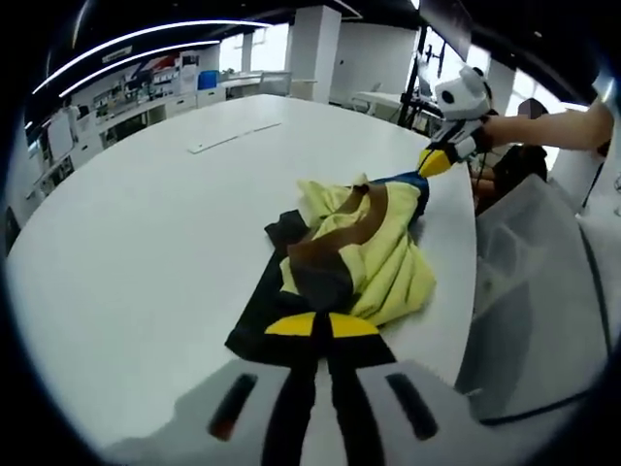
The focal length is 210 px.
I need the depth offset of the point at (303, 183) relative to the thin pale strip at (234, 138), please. -178 millimeters
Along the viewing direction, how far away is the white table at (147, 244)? 198 millimeters
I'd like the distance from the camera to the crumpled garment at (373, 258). 173 millimeters
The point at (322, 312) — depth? 128 millimeters
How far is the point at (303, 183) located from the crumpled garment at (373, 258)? 154 millimeters
